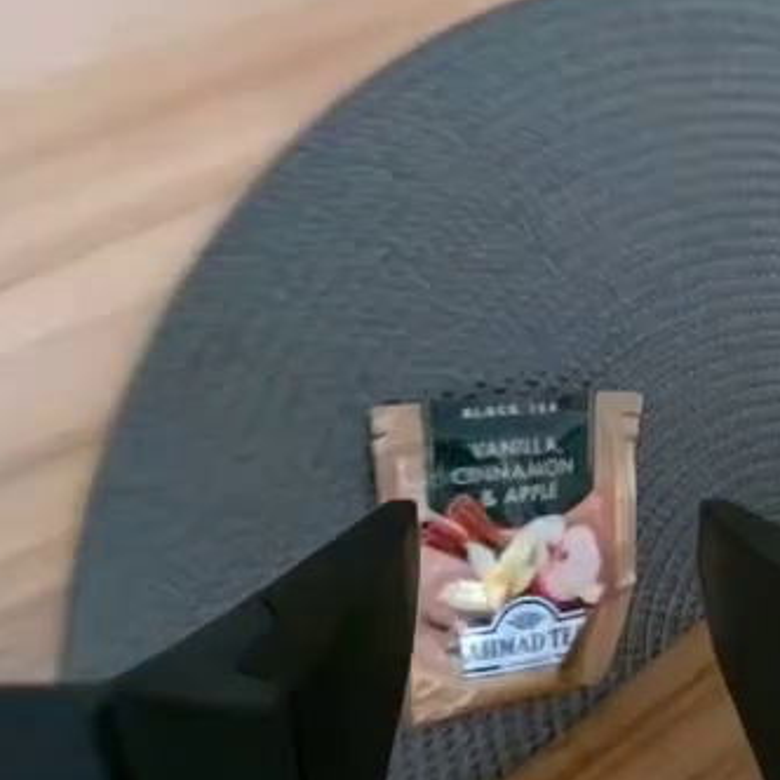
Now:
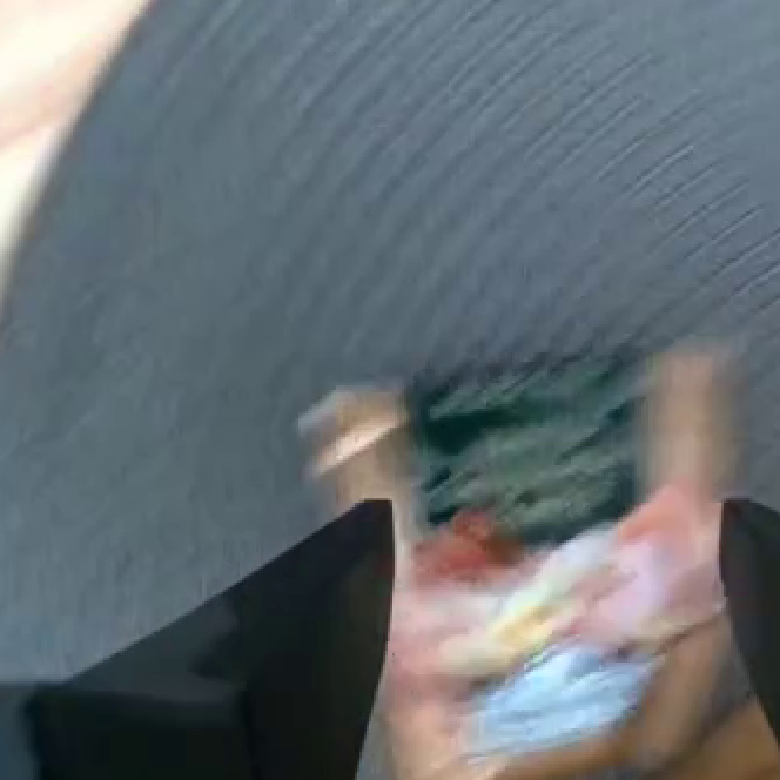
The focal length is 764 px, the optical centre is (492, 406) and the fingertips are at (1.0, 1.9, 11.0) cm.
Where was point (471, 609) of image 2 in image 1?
[461, 569]
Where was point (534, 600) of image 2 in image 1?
[505, 565]
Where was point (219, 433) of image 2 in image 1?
[301, 430]
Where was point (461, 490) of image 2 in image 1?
[460, 481]
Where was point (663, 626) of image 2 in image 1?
[594, 590]
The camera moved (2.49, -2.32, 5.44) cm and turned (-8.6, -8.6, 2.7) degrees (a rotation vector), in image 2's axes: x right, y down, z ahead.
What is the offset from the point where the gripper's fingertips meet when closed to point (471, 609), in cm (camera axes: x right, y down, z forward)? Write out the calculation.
Match in image 1: (461, 569)
Lens distortion: small
Without the rotation = (461, 569) rotated by (8.6, 8.6, -2.7) degrees = (581, 451)
Shift in y = 451 - 609 = -158 px
Pixels from centre = 451 - 406 = 45 px
Depth = (focal length × move down - pixels from centre × move ahead) / shift = (764 × (-2.32) - 45 × 5.44) / (-158) = (-1772.48 - 244.8) / (-158) = -2017.28 / (-158) = 12.8 cm
Right of the camera = (x - centre x) × depth / focal length = (471 - 492) × 12.8 / 764 = -0.4 cm
Down from the camera = (y - centre y) × depth / focal length = (609 - 406) × 12.8 / 764 = 3.4 cm
From the fingertips = (right, down, depth) - fingertips = (-0.4, 3.4, 12.8) - (1.0, 1.9, 11.0) = (-1.4, 1.5, 1.8) cm
Between the fingers? no
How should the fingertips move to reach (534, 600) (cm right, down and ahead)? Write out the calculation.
Match in image 1: (505, 565)
Lens distortion: small
Without the rotation = (505, 565) rotated by (8.6, 8.6, -2.7) degrees = (624, 446)
Shift in y = 446 - 600 = -154 px
Pixels from centre = 446 - 406 = 40 px
Depth = (focal length × move down - pixels from centre × move ahead) / shift = (764 × (-2.32) - 40 × 5.44) / (-154) = (-1772.48 - 217.6) / (-154) = -1990.08 / (-154) = 12.9 cm
Right of the camera = (x - centre x) × depth / focal length = (534 - 492) × 12.9 / 764 = 0.7 cm
Down from the camera = (y - centre y) × depth / focal length = (600 - 406) × 12.9 / 764 = 3.3 cm
From the fingertips = (right, down, depth) - fingertips = (0.7, 3.3, 12.9) - (1.0, 1.9, 11.0) = (-0.3, 1.4, 1.9) cm
Between the fingers? no
